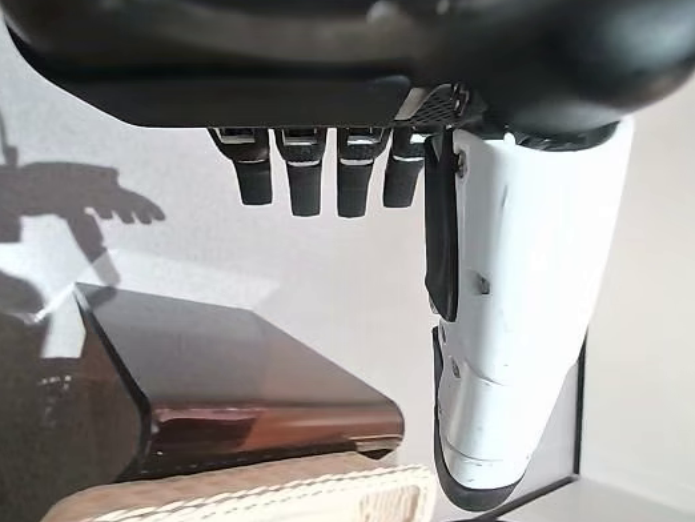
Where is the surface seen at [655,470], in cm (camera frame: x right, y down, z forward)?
(97.2, 66.2, 142.6)

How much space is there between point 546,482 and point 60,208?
5.243 ft

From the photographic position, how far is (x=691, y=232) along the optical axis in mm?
1273

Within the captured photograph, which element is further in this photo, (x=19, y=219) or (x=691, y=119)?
(x=691, y=119)

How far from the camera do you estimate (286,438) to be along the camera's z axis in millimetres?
368

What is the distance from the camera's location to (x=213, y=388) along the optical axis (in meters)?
0.351

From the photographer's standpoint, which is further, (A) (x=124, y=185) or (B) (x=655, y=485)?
(B) (x=655, y=485)

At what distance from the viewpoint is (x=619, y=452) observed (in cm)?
149.5

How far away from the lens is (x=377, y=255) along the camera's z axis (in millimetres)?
904

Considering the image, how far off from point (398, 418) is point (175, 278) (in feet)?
1.214

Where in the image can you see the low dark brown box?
(242, 382)

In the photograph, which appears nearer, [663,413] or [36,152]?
[36,152]

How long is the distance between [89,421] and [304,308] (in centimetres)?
36.2

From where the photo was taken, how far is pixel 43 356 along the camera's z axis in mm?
517

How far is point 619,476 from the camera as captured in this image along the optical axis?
59.19 inches

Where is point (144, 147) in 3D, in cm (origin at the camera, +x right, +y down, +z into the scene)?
(-28.2, -15.7, 58.0)

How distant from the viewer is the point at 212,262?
66.0 centimetres

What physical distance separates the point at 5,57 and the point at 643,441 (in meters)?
1.842
